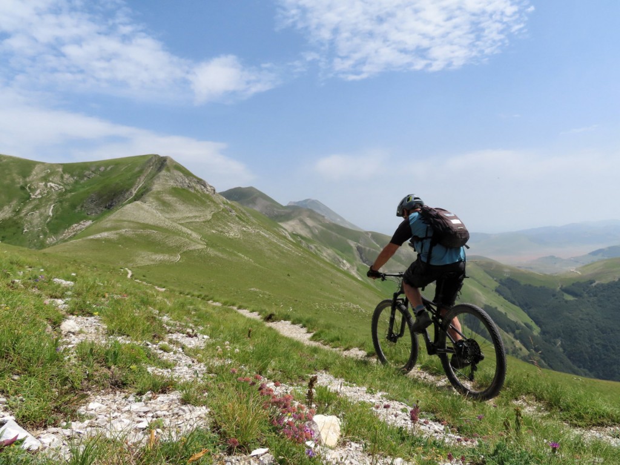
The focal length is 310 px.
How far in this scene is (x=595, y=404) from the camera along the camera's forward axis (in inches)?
222

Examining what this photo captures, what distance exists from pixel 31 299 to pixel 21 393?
4.10 meters

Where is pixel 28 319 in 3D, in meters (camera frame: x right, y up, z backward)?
(-4.89, -1.52, -5.38)

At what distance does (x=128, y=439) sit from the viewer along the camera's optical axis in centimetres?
303

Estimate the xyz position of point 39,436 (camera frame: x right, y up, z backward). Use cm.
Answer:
(-272, -205, -310)

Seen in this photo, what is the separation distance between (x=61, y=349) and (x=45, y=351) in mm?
293

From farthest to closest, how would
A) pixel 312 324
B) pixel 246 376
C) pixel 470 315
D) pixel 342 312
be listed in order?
pixel 342 312
pixel 312 324
pixel 470 315
pixel 246 376

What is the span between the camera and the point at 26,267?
431 inches

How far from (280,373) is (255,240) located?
70516mm

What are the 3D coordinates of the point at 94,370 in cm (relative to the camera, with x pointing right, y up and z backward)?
(-321, -206, -461)

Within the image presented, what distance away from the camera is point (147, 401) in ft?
13.7

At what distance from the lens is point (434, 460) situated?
346 cm

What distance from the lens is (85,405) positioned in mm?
3875

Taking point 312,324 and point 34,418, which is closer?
point 34,418

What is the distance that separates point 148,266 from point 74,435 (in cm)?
4104

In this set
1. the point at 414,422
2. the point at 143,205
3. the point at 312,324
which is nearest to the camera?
the point at 414,422

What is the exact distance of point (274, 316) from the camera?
61.0ft

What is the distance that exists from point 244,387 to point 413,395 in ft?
10.7

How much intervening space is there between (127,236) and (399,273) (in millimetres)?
53594

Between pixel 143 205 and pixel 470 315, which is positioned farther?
pixel 143 205

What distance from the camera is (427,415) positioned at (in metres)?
4.94

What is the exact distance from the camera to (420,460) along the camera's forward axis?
344 centimetres

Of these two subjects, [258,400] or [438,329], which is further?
[438,329]
